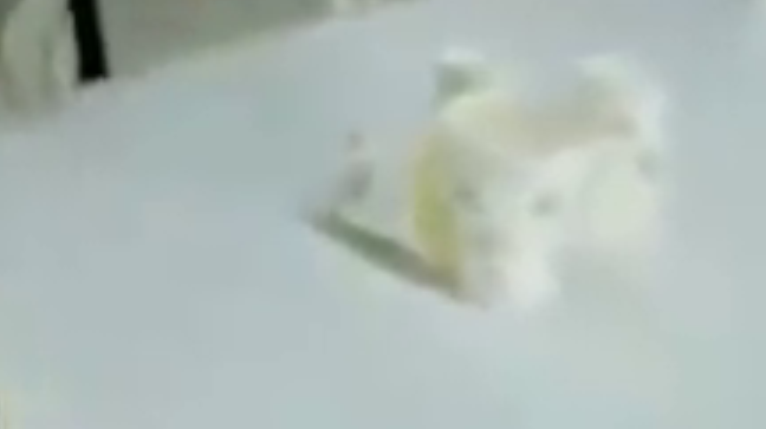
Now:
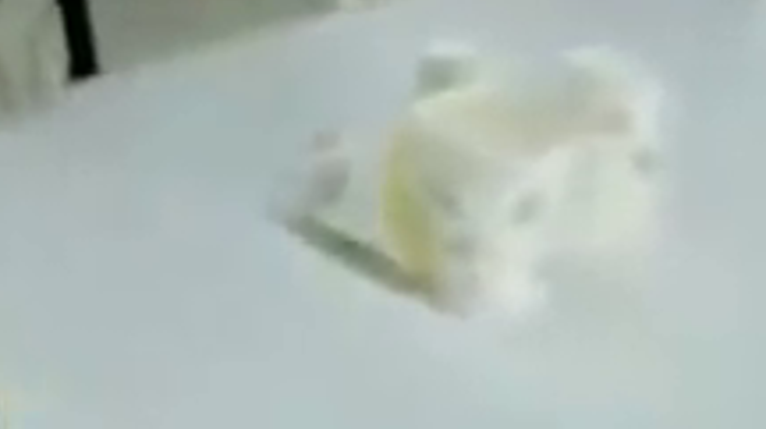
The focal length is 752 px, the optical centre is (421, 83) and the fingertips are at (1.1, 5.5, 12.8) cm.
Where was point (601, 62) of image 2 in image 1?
[609, 70]
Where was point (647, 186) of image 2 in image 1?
[651, 189]
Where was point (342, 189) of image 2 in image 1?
[366, 188]
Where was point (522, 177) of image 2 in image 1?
[534, 178]
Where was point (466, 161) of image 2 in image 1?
[485, 161]
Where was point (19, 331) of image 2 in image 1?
[38, 327]
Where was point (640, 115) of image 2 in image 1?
[644, 120]
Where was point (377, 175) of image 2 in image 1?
[406, 175]
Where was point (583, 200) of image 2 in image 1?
[592, 201]
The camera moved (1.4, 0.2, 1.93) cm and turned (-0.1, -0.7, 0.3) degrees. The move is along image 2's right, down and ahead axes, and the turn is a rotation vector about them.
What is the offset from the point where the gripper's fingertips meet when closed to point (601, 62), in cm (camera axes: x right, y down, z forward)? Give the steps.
Match in image 1: (609, 70)
Lens distortion: small
Corrected for the turn = (609, 70) rotated by (0.1, 0.7, -0.3) degrees = (619, 68)
Parallax in x = 619 - 601 = 18 px
Pixels from centre = 619 - 421 = 198 px
Depth = (focal length · move right - pixels from centre · move ahead) / parallax = (752 · 1.4 - 198 · 1.93) / 18 = (1052.8 - 382.14) / 18 = 670.66 / 18 = 37.3 cm
Right of the camera = (x - centre x) · depth / focal length = (601 - 421) · 37.3 / 752 = 8.9 cm
Down from the camera = (y - centre y) · depth / focal length = (62 - 83) · 37.3 / 752 = -1.0 cm
Offset = (right, down, depth) - fingertips = (8.9, -1.0, 37.3) - (1.1, 5.5, 12.8) = (7.8, -6.5, 24.5) cm
If I closed now, would that point be between the fingertips? no
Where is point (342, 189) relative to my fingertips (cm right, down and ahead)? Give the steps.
Match in image 1: (366, 188)
Lens distortion: small
Corrected for the turn = (366, 188) rotated by (0.1, 0.7, -0.3) degrees = (376, 187)
Parallax in x = 376 - 342 = 34 px
Pixels from centre = 376 - 421 = -45 px
Depth = (focal length · move right - pixels from centre · move ahead) / parallax = (752 · 1.4 - (-45) · 1.93) / 34 = (1052.8 - (-86.85)) / 34 = 1139.65 / 34 = 33.5 cm
Right of the camera = (x - centre x) · depth / focal length = (342 - 421) · 33.5 / 752 = -3.5 cm
Down from the camera = (y - centre y) · depth / focal length = (189 - 83) · 33.5 / 752 = 4.7 cm
Offset = (right, down, depth) - fingertips = (-3.5, 4.7, 33.5) - (1.1, 5.5, 12.8) = (-4.6, -0.8, 20.7) cm
If I closed now, would that point be between the fingertips? no
